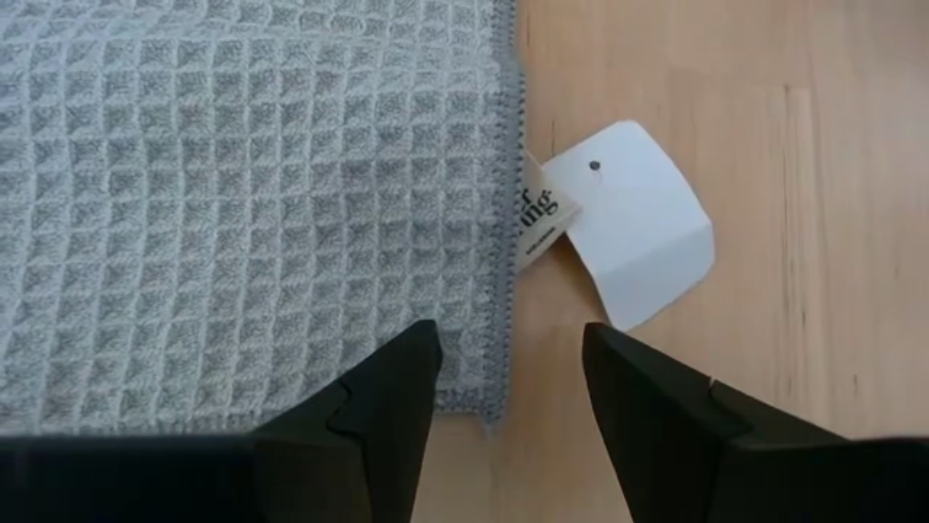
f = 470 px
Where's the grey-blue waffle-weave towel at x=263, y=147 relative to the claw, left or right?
left
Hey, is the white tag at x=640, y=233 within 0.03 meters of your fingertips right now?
no
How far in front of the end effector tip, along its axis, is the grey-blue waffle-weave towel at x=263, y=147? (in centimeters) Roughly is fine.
around 1 centimeter
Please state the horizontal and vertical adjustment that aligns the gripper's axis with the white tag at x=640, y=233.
right: 0.034 meters; up: 0.022 meters
